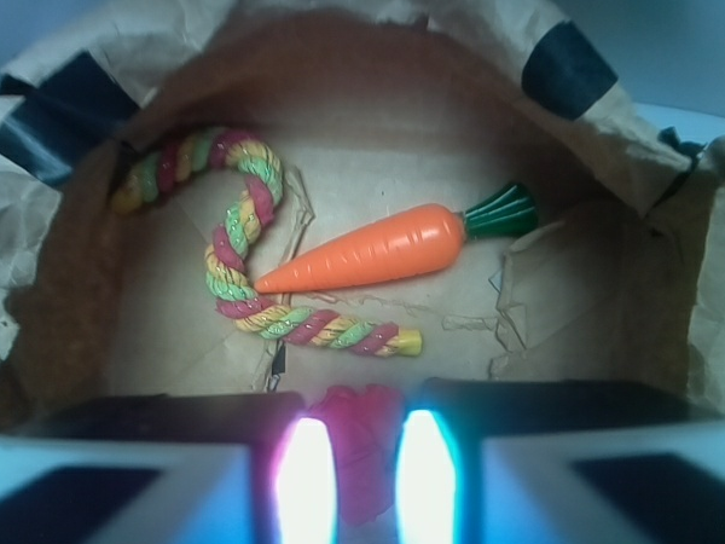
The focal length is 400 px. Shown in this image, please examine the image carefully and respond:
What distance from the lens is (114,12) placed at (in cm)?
10.7

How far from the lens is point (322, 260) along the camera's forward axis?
0.177 m

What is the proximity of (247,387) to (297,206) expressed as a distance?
0.093 metres

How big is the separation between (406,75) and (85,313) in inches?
7.52

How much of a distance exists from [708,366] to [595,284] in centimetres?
10.7

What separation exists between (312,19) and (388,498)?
0.185m

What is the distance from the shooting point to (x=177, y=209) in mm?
200

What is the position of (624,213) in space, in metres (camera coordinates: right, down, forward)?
(0.115, -0.026, 0.174)

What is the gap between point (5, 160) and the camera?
98mm

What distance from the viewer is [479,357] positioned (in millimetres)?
189

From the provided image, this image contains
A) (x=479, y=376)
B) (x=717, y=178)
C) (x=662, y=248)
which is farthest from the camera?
(x=479, y=376)

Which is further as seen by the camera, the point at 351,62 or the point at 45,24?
the point at 45,24

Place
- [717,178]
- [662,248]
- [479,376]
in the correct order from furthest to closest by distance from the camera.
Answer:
1. [479,376]
2. [662,248]
3. [717,178]

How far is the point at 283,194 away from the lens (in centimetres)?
19.5

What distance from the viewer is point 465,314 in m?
0.190

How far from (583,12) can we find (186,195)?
215 mm

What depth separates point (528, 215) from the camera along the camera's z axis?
16.6cm

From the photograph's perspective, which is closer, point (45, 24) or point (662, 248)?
point (662, 248)

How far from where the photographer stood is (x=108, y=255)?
0.197m

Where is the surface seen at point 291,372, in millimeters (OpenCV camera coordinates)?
(-35, 50, 195)

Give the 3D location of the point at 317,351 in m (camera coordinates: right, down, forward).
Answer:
(-0.022, 0.039, 0.195)

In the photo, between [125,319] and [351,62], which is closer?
[351,62]

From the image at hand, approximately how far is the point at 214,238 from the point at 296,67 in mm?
83
